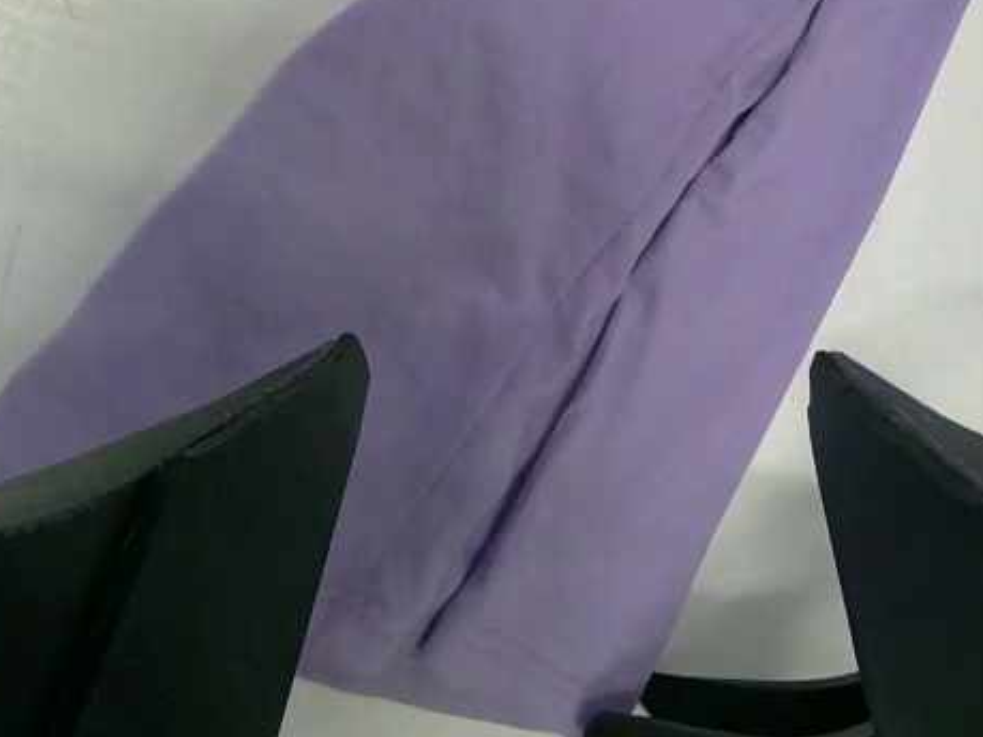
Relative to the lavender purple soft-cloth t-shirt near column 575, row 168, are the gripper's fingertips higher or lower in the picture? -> lower
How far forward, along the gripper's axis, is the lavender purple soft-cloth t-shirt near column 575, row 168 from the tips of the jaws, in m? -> 0.122 meters
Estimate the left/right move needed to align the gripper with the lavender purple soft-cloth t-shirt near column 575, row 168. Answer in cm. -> left: 1.0 centimeters
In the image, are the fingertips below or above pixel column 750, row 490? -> above
